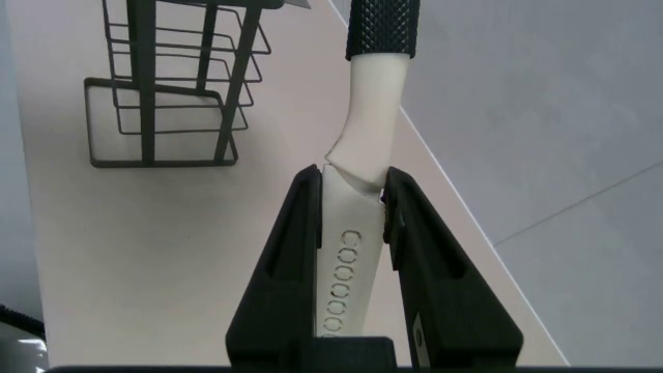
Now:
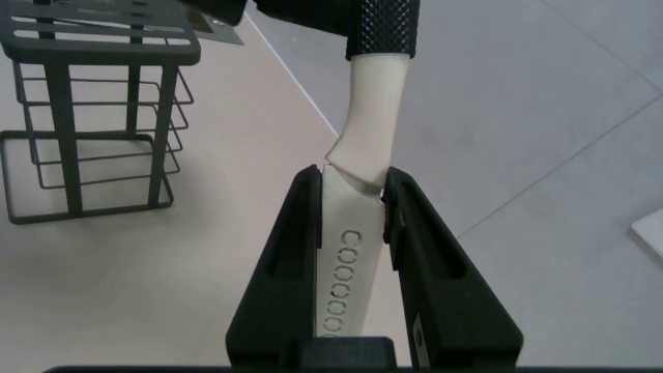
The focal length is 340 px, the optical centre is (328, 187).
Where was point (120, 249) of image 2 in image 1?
[187, 201]
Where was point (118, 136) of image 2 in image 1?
[190, 89]
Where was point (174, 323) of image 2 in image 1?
[234, 281]
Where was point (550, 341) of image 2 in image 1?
[633, 357]
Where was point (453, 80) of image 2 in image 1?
[551, 50]
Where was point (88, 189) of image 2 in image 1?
[161, 138]
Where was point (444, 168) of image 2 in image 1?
[526, 151]
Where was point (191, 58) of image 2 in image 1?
[274, 3]
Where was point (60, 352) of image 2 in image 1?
[131, 294]
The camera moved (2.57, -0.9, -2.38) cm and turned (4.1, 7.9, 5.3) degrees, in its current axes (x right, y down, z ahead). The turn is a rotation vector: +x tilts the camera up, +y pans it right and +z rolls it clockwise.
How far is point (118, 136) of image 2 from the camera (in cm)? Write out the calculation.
Match in image 1: (190, 89)
Lens distortion: small
Without the rotation = (190, 89) rotated by (-4.1, -7.9, -5.3) degrees = (127, 125)
Disparity in y = 125 − 136 = -11 px
Pixels from centre = 125 − 187 = -62 px
Depth = (focal length × move down − pixels from centre × move ahead) / disparity = (340 × (-0.9) − (-62) × (-2.38)) / (-11) = (-306 − 147.56) / (-11) = -453.56 / (-11) = 41.2 cm
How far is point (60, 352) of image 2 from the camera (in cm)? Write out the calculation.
Match in image 1: (131, 294)
Lens distortion: small
Without the rotation = (131, 294) rotated by (-4.1, -7.9, -5.3) degrees = (69, 356)
Disparity in x = 69 − 60 = 9 px, too small to triangulate
Depth by eye ≈ 28.0 cm
